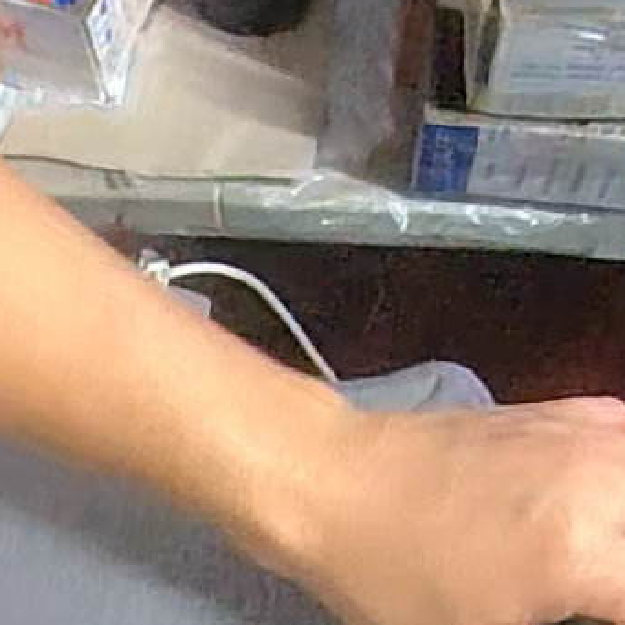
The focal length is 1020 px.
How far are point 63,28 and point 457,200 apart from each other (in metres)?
0.24

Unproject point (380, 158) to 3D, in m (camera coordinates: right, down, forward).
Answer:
(0.040, -0.091, 0.602)

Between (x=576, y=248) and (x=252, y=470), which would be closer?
(x=252, y=470)

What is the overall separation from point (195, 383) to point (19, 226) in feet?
0.23

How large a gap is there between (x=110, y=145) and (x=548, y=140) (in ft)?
0.89

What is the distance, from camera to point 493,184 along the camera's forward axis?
548mm

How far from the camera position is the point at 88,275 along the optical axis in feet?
0.98

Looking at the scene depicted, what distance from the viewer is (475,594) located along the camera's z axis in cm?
28.4

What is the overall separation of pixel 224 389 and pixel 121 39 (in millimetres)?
359

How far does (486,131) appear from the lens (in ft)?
1.67

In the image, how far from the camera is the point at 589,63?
0.46m

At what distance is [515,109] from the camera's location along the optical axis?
1.609ft

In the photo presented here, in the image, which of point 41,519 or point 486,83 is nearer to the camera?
point 41,519

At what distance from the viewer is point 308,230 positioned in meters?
0.59

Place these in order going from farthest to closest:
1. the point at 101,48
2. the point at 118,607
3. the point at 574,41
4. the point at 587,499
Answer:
the point at 101,48 → the point at 574,41 → the point at 118,607 → the point at 587,499

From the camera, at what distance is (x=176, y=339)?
0.997 ft

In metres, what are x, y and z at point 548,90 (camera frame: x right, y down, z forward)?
(0.111, -0.104, 0.477)

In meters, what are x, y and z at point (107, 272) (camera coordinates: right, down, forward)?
(-0.061, -0.012, 0.305)

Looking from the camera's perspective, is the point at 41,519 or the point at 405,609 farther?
the point at 41,519

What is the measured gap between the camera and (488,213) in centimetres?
56.9

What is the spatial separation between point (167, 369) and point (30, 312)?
0.138 feet

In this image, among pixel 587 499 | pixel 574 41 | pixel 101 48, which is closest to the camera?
pixel 587 499

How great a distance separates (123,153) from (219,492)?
1.223ft
